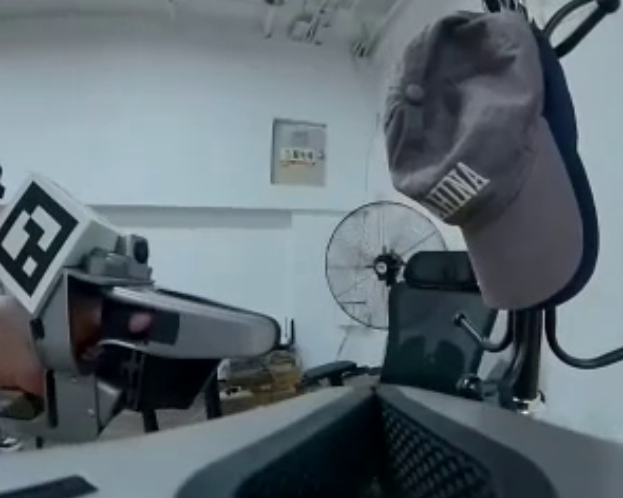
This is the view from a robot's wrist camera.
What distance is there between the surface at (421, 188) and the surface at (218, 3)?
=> 2.80m
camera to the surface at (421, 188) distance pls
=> 0.24m
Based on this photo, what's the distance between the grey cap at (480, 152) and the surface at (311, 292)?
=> 2.48m
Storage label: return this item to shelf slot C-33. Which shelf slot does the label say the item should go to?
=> The item should go to shelf slot C-33.
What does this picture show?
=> A white-walled room with a cap hanging on a rack at the right, a large fan and a black office chair behind it, and a gripper device with a black-and-white square marker at the left.
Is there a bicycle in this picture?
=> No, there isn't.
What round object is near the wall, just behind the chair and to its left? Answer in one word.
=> Fan
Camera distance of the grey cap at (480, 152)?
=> 0.20m
